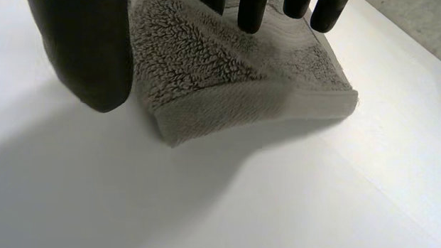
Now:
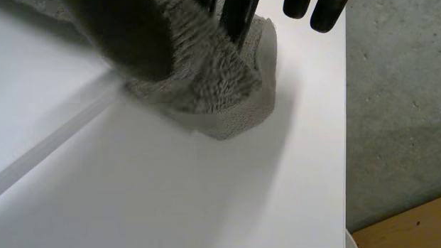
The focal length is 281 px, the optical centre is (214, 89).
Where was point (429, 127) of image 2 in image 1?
out of view
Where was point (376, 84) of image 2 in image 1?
out of view
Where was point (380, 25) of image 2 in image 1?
out of view
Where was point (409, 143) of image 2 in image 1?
out of view
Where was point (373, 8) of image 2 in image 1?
out of view
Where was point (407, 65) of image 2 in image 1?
out of view
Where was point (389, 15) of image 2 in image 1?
out of view
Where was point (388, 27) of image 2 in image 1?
out of view
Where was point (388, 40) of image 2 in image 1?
out of view
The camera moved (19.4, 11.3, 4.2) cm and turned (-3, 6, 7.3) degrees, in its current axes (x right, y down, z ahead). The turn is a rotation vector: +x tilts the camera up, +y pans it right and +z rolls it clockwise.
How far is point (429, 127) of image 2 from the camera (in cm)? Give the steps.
In image 1: out of view, so can't triangulate
Depth by eye ≈ 67.5 cm
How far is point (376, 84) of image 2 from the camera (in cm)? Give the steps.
In image 1: out of view, so can't triangulate
Depth by eye ≈ 67.3 cm
